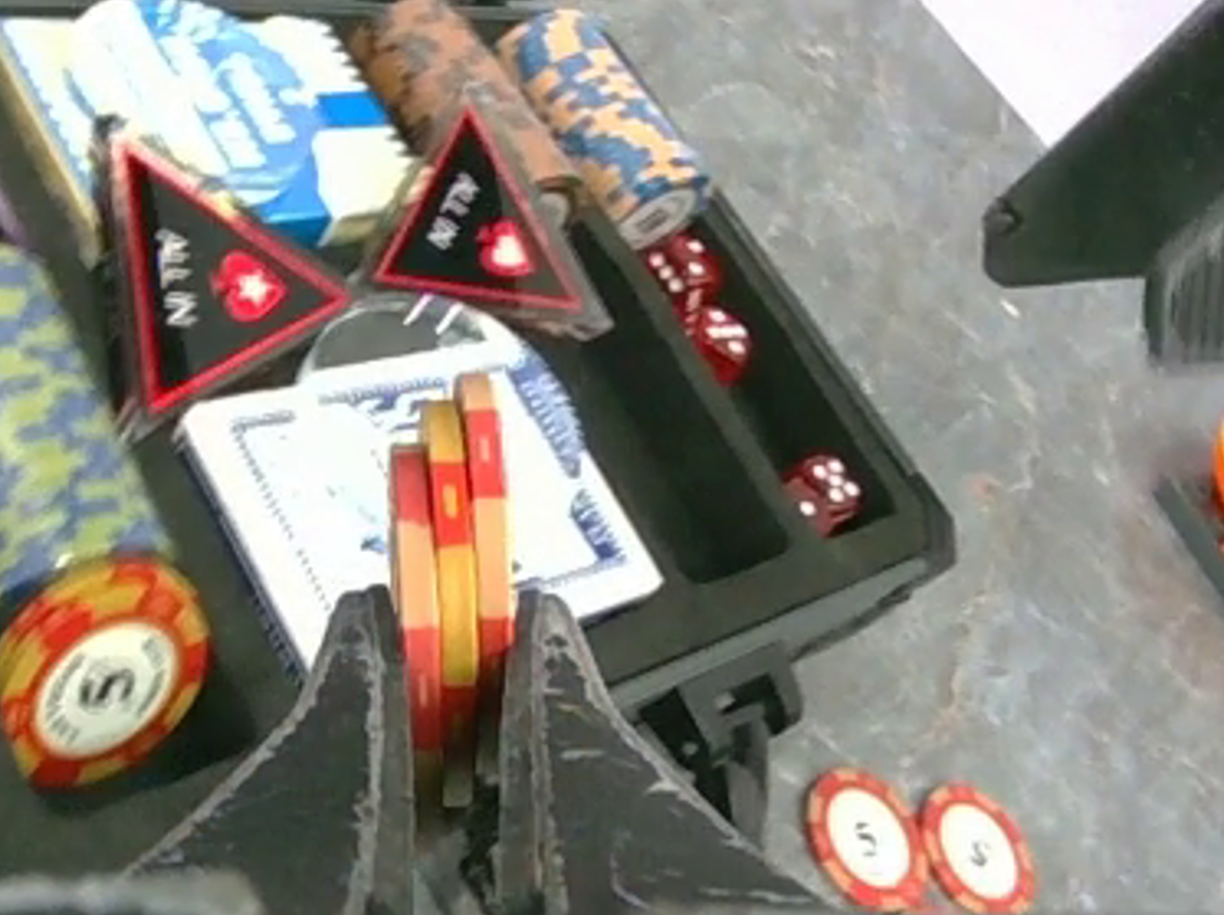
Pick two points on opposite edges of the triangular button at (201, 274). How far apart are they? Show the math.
Real size ≈ 5.4 cm
Edges: (127, 136), (253, 369)
Apparent size = √((253 − 127)² + (369 − 136)²) = 265 px
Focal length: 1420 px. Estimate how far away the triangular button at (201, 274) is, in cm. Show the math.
Depth = focal length × real size ÷ apparent size = 1420 × 5.4 ÷ 265 = 28.9 cm
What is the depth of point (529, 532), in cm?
29.6
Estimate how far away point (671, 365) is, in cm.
37.1
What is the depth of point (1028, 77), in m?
0.739
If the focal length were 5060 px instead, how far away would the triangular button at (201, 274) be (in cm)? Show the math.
Depth = focal length × real size ÷ apparent size = 5060 × 5.4 ÷ 265 = 103.1 cm
